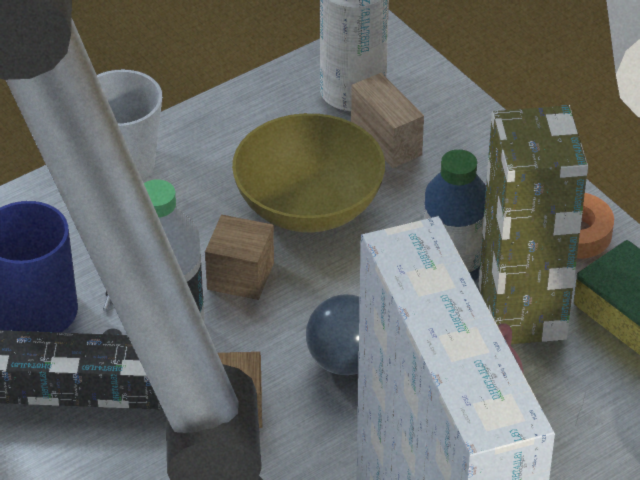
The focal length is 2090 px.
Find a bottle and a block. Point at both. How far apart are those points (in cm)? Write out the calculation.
Bottle: pixel (459, 205), depth: about 174.3 cm
Block: pixel (239, 257), depth: about 176.6 cm
Gap across the image: about 18.9 cm
Depth gap = 176.6 - 174.3 = 2.3 cm
Total distance = sqrt(gap across the image^2 + depth gap^2) = sqrt(18.9^2 + 2.3^2) = 19.0 cm
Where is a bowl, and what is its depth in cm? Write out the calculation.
Location: (308, 171)
Edges: (233, 173), (383, 173)
Size in the image = 383 - 233 = 150 px
True size: about 13.2 cm
Depth = focal length * true size / size in the image = 2090 * 13.2 / 150 = 183.9 cm
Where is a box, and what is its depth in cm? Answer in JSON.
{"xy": [532, 221], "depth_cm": 165.6}
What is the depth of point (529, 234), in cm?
166.6
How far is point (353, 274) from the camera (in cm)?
181.6
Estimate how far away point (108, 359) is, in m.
1.69
